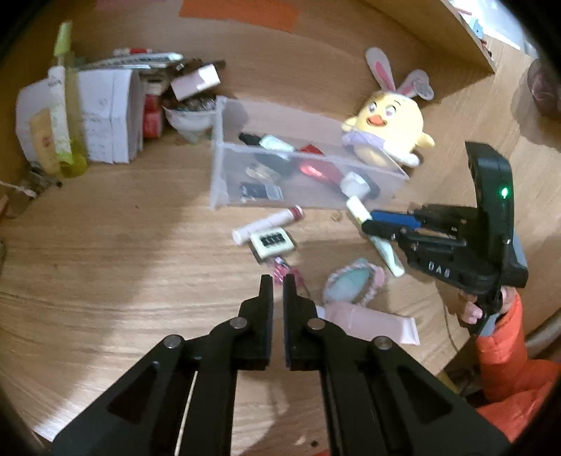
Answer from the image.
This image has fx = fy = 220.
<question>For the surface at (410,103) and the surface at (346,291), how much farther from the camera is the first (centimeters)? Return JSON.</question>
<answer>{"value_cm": 14.7}</answer>
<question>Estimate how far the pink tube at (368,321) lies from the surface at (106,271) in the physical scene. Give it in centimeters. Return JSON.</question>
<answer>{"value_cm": 23.2}</answer>
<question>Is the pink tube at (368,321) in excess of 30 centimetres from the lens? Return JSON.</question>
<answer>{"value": false}</answer>
